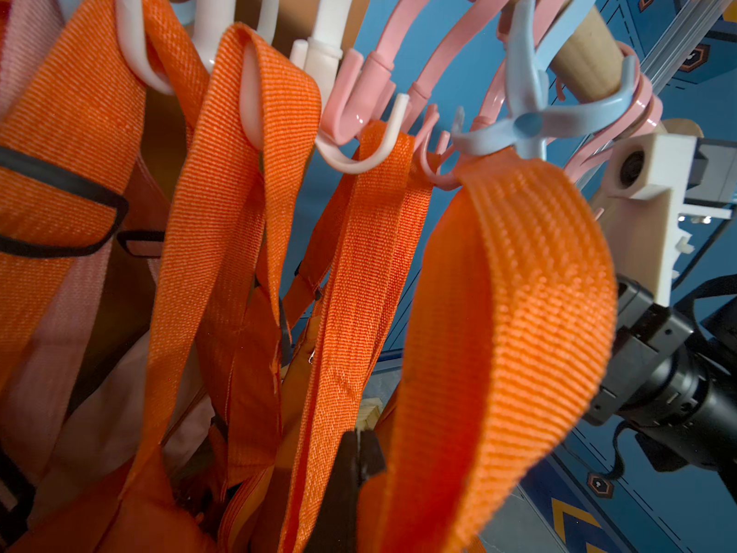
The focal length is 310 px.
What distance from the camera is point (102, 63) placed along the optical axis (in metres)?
0.097

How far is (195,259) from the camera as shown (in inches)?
4.71

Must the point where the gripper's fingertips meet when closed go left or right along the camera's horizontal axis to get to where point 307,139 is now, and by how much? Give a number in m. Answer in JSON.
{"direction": "left", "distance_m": 0.022}

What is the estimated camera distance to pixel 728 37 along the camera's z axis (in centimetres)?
53.7

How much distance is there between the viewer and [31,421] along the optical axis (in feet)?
0.499

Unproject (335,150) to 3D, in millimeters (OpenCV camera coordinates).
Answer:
(-15, -54, 140)

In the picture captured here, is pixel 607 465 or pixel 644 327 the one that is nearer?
pixel 644 327

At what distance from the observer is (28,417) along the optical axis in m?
0.150

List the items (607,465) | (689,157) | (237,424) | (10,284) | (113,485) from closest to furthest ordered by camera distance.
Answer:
(10,284)
(113,485)
(689,157)
(237,424)
(607,465)

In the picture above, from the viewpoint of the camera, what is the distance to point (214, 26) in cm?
11.9

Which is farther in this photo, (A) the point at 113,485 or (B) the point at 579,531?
(B) the point at 579,531

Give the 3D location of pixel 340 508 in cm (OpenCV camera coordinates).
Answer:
(-0.6, 4.6, 6.6)

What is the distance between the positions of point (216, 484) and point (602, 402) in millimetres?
299

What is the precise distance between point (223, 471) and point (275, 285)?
209 mm

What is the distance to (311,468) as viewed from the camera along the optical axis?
0.523 ft

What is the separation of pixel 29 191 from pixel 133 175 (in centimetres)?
4.3

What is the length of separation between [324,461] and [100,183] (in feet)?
0.495

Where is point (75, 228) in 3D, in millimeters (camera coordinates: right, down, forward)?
(-105, -16, 108)

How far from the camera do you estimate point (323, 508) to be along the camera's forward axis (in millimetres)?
67

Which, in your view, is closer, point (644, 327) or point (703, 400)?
point (644, 327)

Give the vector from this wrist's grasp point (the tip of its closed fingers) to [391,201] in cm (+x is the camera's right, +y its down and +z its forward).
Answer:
(1.3, -8.2, 4.8)

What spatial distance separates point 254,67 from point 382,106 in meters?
0.067

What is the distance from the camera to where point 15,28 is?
0.266 feet

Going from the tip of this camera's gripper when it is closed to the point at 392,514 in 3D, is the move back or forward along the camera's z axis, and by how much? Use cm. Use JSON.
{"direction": "back", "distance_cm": 3.7}

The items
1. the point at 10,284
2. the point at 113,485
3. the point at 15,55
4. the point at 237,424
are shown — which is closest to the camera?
the point at 15,55

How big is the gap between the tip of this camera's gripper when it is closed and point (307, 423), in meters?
0.073
